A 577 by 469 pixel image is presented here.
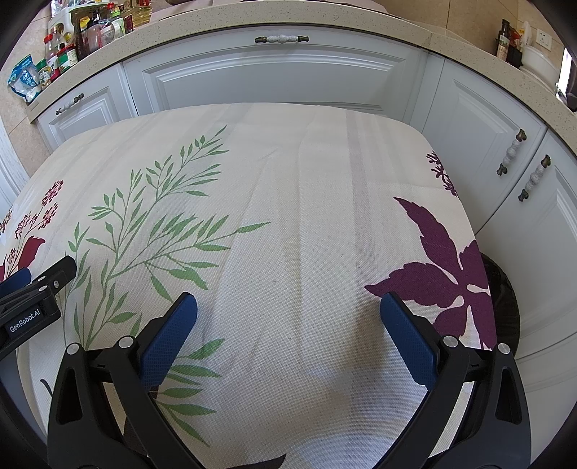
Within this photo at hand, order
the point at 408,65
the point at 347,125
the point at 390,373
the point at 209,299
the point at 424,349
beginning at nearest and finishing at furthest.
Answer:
the point at 424,349 → the point at 390,373 → the point at 209,299 → the point at 347,125 → the point at 408,65

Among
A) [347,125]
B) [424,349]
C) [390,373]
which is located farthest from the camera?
[347,125]

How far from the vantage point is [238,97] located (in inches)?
18.20

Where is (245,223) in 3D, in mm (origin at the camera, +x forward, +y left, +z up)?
(141, 29, 6)

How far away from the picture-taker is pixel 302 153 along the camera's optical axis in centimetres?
18.7

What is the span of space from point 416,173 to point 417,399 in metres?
0.18

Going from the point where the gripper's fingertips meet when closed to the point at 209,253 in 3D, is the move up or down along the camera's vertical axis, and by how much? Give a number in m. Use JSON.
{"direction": "up", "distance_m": 0.023}

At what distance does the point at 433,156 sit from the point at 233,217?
0.713 ft

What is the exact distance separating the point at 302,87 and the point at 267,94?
0.09 metres

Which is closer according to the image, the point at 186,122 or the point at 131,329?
the point at 131,329

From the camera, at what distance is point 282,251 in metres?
0.13

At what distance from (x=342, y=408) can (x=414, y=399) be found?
39mm

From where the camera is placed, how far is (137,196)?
0.519 feet

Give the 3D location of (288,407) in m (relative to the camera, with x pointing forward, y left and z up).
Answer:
(0.079, 0.001, -0.081)

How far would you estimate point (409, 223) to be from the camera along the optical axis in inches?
5.58

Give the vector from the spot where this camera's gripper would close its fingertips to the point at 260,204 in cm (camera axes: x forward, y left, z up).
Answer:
(2.1, 2.1, 5.5)

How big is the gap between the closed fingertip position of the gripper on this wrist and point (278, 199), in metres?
0.06

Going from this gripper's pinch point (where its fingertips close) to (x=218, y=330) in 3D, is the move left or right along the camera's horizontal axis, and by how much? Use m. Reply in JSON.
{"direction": "left", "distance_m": 0.037}

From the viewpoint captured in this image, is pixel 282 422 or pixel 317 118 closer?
pixel 282 422

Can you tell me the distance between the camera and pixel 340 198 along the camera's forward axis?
0.15 m

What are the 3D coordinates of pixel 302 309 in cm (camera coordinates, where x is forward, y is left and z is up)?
(10.8, -0.6, -3.9)

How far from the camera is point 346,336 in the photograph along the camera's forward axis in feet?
0.33

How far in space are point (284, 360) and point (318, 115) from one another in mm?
246

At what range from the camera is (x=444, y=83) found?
376 mm

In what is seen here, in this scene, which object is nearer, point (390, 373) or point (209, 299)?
point (390, 373)

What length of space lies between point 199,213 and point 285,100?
1.548 ft

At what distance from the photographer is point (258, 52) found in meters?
0.38
